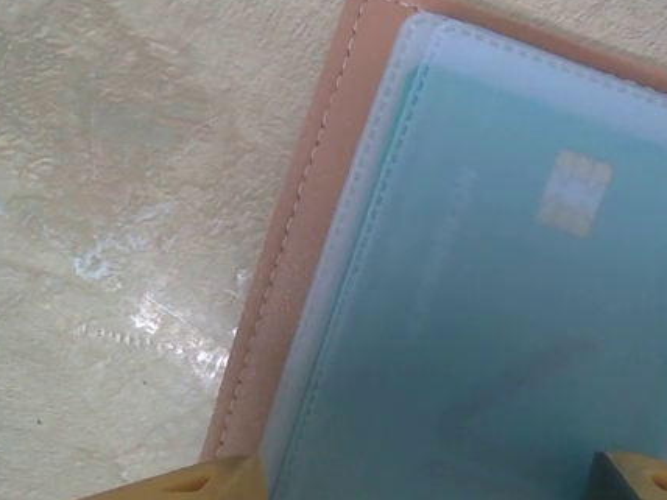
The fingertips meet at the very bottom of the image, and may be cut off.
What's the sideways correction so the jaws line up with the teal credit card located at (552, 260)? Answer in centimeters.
1.7 centimeters to the right

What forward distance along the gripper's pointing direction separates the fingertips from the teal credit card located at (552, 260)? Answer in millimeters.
9 millimeters

